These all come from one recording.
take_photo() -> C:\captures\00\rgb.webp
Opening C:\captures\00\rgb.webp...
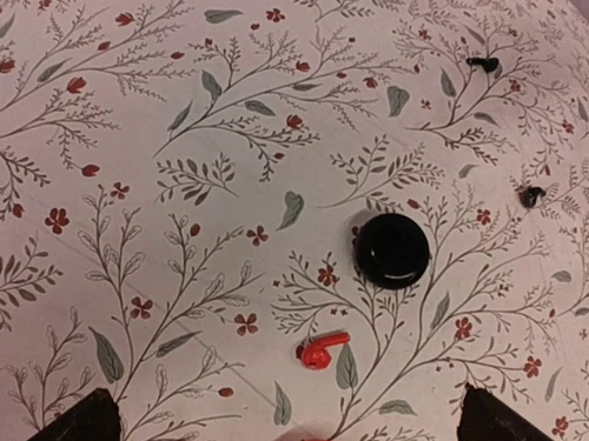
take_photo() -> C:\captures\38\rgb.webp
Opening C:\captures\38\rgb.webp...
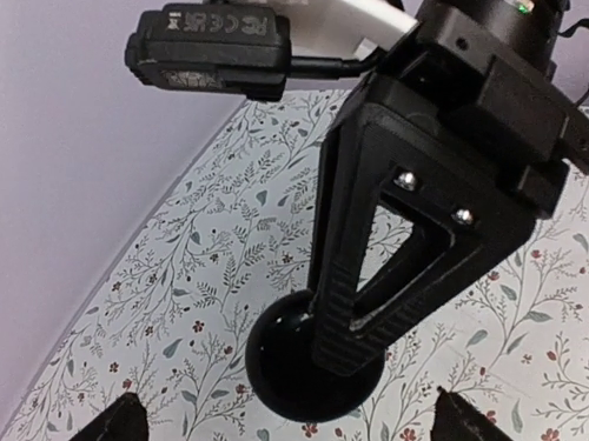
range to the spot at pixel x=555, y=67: 125 mm
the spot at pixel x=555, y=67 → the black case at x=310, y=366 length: 143 mm
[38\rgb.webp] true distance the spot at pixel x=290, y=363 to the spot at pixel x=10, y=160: 557 mm
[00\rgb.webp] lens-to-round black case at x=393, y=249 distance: 243 mm
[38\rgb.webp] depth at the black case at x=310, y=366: 124 mm
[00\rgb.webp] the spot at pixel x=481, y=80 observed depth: 335 mm
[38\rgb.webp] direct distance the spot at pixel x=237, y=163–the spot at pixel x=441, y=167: 602 mm
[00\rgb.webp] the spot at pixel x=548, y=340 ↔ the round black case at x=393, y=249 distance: 160 mm
